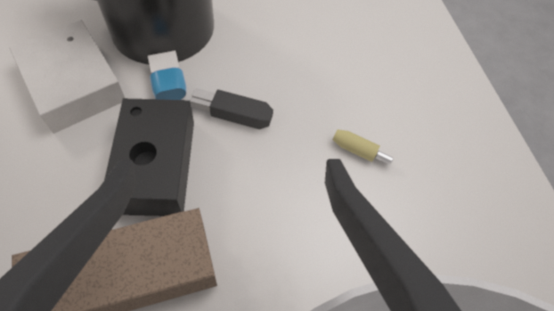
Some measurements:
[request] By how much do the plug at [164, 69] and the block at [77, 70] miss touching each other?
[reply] 1.9 centimeters.
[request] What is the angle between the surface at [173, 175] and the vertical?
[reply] 90 degrees.
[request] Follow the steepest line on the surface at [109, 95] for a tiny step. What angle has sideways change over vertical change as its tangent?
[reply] 0 degrees.
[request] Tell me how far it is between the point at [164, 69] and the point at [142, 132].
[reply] 6.0 centimeters.
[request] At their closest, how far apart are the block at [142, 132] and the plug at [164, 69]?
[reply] 1.4 centimeters.
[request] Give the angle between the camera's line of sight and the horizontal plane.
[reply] 61 degrees.
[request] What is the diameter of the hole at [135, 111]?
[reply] 0.7 centimeters.
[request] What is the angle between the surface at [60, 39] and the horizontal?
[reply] 0 degrees.
